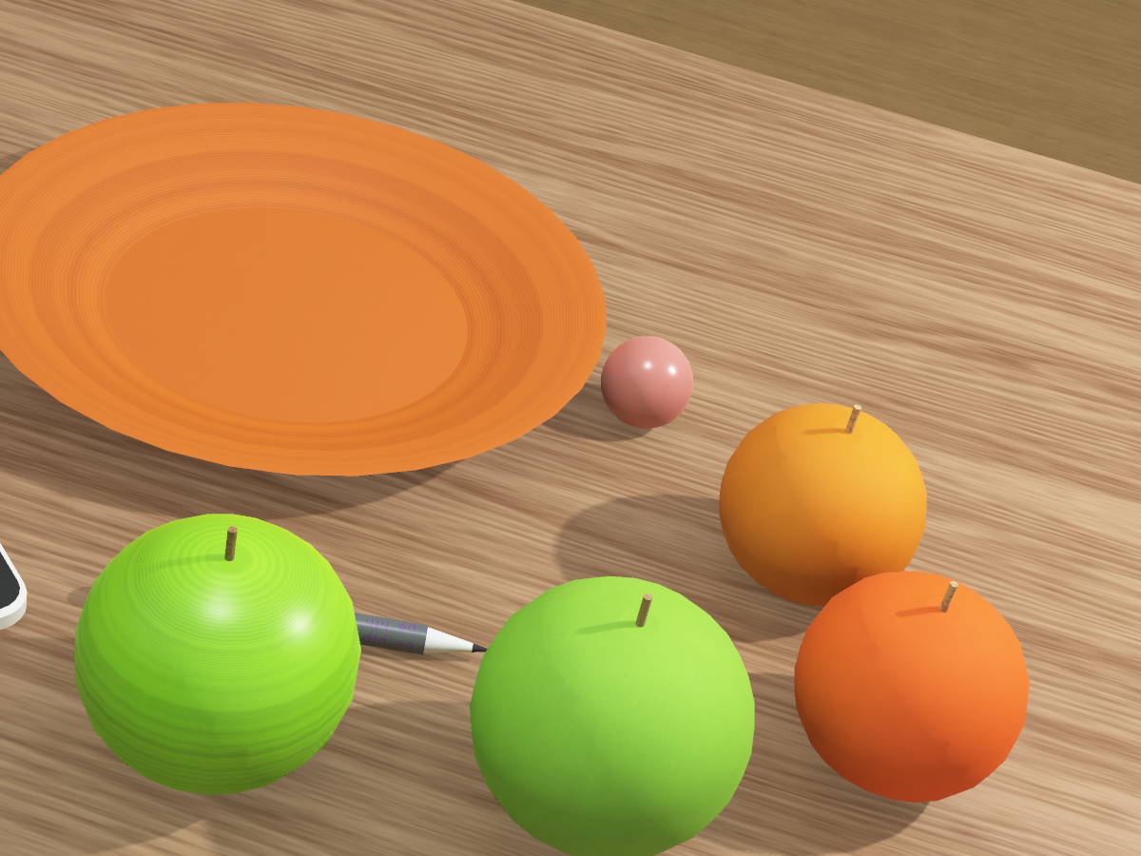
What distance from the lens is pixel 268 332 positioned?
27.30 inches

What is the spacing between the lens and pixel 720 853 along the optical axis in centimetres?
55.0

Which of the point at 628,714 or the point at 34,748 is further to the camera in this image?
the point at 34,748

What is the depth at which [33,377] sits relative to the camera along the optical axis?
620 millimetres

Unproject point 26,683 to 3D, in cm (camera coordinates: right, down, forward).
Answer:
(-15.6, 7.3, 54.9)

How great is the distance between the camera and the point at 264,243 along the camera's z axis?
2.418 ft

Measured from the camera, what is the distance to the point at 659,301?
76.5 centimetres

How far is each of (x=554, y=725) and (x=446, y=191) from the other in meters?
0.326

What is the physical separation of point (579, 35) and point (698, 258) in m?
0.189

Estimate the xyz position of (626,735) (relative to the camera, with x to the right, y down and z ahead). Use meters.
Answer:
(0.014, 0.079, 0.494)

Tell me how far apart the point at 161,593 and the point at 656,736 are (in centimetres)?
13.3

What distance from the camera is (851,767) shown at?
555mm

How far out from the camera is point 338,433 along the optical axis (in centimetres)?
65.1

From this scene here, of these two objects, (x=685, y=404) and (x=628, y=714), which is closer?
(x=628, y=714)

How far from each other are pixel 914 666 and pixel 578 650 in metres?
0.102

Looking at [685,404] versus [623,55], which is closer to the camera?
[685,404]

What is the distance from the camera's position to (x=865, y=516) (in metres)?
0.600
